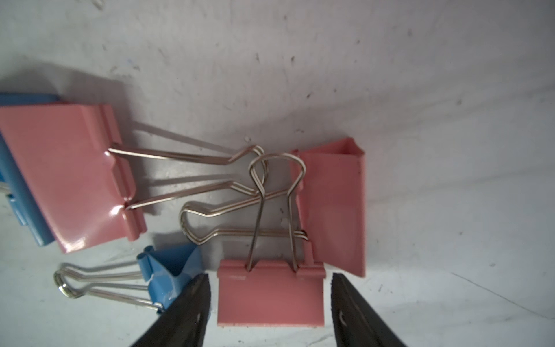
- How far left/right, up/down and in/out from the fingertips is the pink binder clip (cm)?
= left by 0.1, down by 0.3 and back by 0.4
